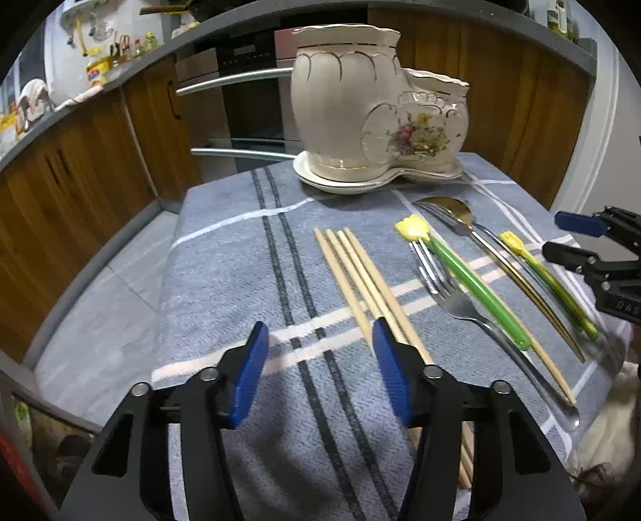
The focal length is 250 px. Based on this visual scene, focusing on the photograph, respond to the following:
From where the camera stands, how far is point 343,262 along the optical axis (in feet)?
0.551

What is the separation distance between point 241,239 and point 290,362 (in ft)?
0.348

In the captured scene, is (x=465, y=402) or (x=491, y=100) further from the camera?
(x=491, y=100)

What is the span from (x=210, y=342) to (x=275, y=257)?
0.243 ft

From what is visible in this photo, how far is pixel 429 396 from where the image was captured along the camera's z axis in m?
0.066

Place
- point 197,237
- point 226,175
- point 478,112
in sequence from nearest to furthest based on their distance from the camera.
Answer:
1. point 197,237
2. point 478,112
3. point 226,175

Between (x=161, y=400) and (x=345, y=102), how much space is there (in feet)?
0.631

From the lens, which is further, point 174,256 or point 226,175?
point 226,175

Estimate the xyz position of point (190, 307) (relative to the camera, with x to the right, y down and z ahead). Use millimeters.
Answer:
(-86, 28, 144)

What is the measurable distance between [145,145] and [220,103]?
0.592 metres

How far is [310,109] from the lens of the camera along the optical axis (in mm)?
157

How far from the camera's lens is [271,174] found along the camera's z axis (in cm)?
24.8

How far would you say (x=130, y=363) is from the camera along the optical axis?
1.915 ft

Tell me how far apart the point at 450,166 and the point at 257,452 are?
277mm

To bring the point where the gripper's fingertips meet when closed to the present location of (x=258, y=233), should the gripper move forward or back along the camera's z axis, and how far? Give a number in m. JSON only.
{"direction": "forward", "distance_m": 0.060}

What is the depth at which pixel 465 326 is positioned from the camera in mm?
130

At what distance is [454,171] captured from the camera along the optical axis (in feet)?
0.709

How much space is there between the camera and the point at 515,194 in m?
0.237

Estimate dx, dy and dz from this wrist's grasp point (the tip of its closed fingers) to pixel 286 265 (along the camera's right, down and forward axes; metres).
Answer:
(-0.023, -0.034, 0.037)

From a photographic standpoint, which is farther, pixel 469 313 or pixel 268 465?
pixel 469 313

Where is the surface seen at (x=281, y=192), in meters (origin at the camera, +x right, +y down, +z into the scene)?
(-0.038, -0.069, 0.227)

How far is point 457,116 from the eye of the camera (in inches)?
6.47

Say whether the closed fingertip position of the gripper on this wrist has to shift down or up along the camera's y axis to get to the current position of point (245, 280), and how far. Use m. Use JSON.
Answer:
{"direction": "up", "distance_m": 0.024}

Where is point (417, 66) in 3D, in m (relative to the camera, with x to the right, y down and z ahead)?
(0.173, -0.355, 0.309)

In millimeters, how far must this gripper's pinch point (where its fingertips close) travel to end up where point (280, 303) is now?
31

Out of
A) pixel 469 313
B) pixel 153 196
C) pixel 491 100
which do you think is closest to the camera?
pixel 469 313

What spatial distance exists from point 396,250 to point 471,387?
0.121m
